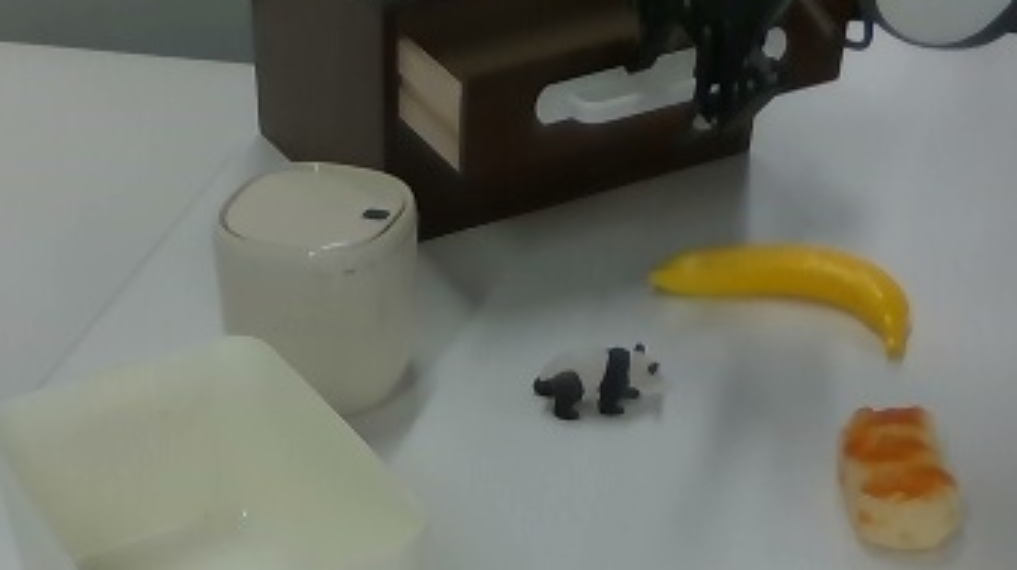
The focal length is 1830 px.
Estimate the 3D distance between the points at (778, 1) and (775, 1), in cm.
0.3
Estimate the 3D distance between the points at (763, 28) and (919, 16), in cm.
19.4
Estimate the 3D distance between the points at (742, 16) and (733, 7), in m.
0.010
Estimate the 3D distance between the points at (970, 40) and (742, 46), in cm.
20.7
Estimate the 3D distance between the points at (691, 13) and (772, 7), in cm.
7.3
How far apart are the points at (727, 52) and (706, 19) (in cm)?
2.8
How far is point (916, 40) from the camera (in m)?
1.022
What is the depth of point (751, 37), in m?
1.194
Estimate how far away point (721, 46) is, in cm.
121.7
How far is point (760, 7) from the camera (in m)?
1.168
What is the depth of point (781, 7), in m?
1.177
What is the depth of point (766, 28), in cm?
119.2
